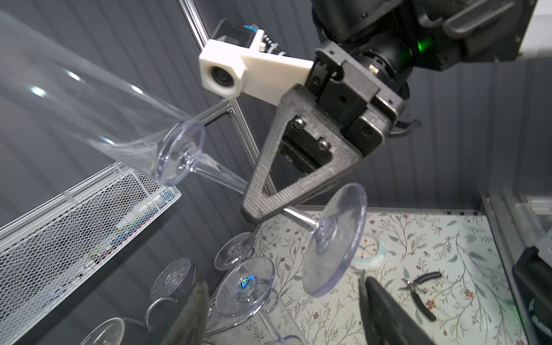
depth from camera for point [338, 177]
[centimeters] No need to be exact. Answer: 14 cm
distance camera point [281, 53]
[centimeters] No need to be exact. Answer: 19 cm
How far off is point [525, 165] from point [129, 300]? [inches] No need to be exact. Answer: 40 in
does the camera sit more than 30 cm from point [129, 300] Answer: Yes
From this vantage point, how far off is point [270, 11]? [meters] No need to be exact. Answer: 0.59 m
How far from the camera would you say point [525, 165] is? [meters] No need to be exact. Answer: 0.51 m
